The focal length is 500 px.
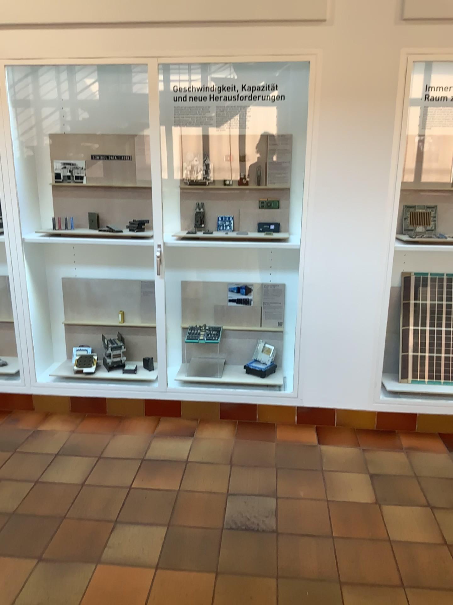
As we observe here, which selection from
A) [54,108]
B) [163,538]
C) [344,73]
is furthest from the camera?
[54,108]

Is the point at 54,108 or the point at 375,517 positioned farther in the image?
the point at 54,108

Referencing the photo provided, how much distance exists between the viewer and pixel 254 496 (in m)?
2.50

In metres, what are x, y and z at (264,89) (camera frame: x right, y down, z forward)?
(0.22, -1.18, 2.89)

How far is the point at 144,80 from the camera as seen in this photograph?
9.87ft

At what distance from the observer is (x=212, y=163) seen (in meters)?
3.19

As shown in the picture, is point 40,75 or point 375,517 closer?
point 375,517

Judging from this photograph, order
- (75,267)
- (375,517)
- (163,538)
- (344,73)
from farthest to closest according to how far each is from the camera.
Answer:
1. (75,267)
2. (344,73)
3. (375,517)
4. (163,538)

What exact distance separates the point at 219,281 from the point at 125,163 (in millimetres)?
982

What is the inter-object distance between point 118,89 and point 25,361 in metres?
1.84

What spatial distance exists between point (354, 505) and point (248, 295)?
1481 millimetres

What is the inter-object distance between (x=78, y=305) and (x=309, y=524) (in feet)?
6.91

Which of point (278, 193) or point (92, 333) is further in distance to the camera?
point (92, 333)

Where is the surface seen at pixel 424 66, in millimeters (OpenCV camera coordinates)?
(1197, -1379, 3020)

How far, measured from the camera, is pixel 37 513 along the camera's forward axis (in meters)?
2.37

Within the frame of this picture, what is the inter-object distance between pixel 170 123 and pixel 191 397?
1.75 m

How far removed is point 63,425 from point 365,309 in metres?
1.98

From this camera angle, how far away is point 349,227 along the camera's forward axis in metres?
2.86

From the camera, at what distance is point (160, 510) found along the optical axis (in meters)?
2.39

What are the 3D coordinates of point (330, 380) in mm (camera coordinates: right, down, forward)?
(652, 526, 3125)

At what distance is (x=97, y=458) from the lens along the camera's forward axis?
280cm

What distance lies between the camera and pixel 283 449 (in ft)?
9.58

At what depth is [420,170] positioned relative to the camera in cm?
309
